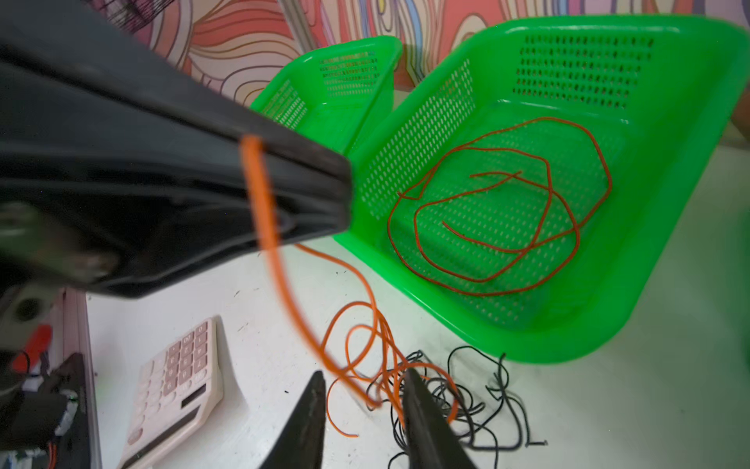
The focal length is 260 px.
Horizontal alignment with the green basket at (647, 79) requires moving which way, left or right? right
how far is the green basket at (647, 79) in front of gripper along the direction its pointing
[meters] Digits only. 0.275
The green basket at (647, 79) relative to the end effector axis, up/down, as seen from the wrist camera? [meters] 0.101 up
